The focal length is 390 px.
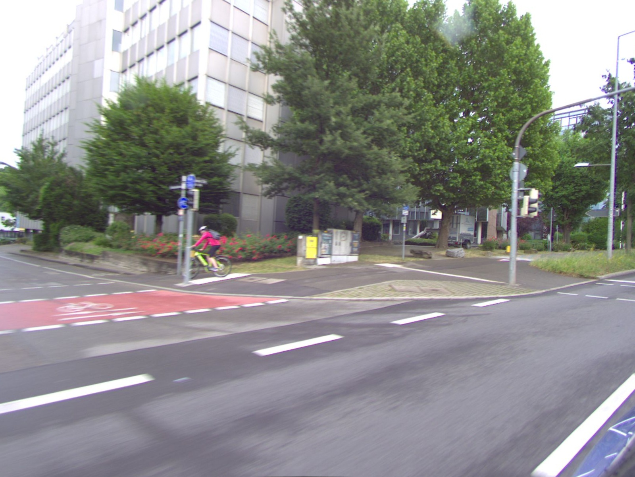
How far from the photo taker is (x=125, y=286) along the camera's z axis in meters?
12.1

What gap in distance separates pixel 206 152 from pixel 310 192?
534cm

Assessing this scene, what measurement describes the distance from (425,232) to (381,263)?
2561 cm

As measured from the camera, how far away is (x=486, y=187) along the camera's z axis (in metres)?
24.4

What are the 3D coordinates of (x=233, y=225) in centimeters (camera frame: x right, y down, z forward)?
(-498, -74, 2320)

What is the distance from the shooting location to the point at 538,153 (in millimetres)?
25929

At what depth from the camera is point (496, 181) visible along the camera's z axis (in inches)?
927

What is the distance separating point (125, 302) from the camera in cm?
905

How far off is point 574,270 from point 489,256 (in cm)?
658

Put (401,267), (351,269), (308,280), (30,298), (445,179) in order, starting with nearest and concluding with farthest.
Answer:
1. (30,298)
2. (308,280)
3. (351,269)
4. (401,267)
5. (445,179)

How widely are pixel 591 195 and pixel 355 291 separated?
40.5m

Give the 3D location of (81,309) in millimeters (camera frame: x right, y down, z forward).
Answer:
(-4910, 1417, 8066)

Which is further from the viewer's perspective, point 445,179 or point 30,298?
point 445,179

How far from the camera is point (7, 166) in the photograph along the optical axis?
30152 millimetres

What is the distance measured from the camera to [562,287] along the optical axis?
12591mm

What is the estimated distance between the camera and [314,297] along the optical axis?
9.90 metres

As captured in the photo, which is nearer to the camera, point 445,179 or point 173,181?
point 173,181

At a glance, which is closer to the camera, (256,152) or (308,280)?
(308,280)

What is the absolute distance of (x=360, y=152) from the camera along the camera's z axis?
50.7ft

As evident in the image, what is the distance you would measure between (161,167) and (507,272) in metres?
15.0

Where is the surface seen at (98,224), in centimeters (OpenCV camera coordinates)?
(-1572, -98, 2785)

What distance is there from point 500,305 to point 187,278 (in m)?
8.80

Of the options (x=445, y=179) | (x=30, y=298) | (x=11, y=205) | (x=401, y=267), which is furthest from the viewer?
(x=11, y=205)
